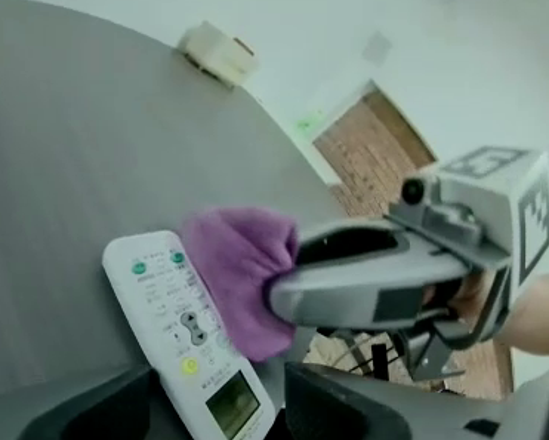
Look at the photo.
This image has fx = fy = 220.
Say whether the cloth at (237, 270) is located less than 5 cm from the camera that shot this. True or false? False
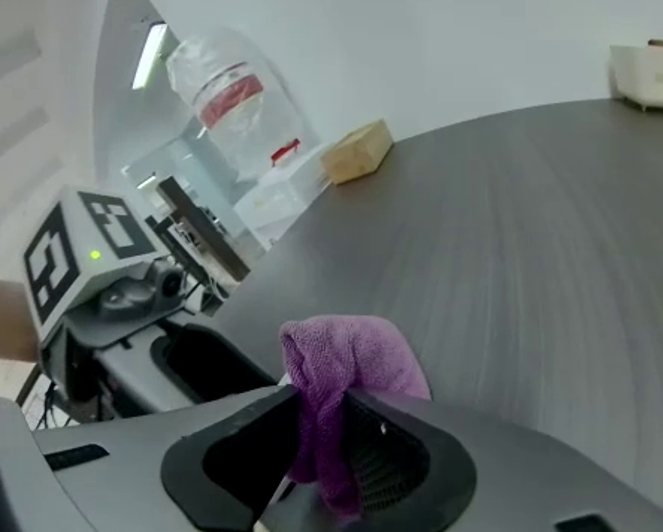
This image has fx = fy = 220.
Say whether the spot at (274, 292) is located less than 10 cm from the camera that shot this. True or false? False
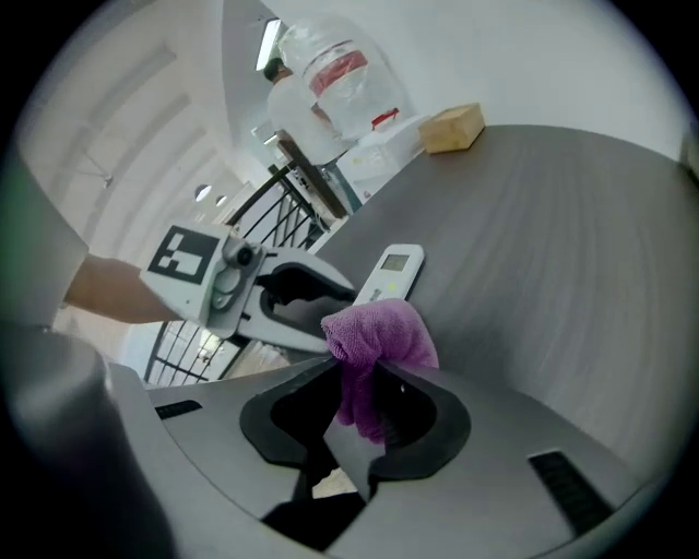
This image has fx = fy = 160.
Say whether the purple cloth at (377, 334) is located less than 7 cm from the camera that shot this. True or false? False
